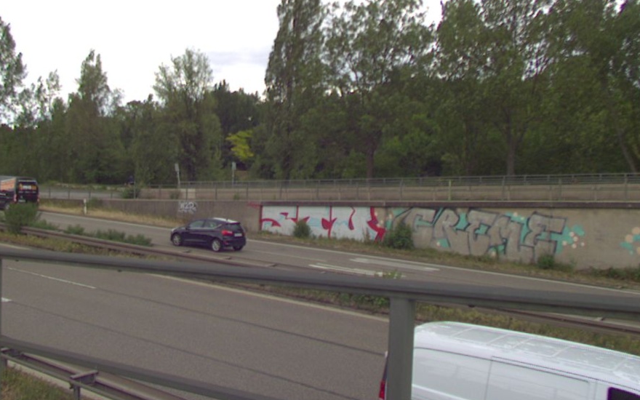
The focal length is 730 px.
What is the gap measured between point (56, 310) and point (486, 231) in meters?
22.1

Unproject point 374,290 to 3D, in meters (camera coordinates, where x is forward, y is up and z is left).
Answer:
(21.47, -2.53, -1.48)

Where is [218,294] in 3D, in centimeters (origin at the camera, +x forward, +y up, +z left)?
(2253, -288, 321)

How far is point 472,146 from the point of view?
5239 cm

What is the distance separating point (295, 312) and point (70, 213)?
111 feet

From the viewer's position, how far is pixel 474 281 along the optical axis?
1169 inches

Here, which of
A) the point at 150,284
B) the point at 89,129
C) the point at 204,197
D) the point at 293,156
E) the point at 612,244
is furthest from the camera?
the point at 89,129

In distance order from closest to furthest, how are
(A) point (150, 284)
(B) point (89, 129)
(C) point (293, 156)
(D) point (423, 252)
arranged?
(A) point (150, 284)
(D) point (423, 252)
(C) point (293, 156)
(B) point (89, 129)

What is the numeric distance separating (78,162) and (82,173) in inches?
57.9

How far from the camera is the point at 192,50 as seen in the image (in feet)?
206

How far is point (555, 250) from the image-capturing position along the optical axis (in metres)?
33.5

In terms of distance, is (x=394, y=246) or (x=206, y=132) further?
(x=206, y=132)

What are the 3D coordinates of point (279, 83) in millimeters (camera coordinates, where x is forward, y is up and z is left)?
(56623, 8843, 3261)

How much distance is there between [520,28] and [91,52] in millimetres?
49926

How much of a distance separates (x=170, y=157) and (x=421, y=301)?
152 ft

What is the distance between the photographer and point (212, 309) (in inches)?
804

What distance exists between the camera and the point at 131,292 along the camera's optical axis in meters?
21.8

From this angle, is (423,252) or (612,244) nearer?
(612,244)

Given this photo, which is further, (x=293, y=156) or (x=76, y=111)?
(x=76, y=111)

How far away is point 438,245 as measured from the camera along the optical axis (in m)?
36.4

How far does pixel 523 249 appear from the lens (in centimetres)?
3420

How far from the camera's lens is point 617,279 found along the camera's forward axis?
31942 mm

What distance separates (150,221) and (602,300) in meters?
28.4
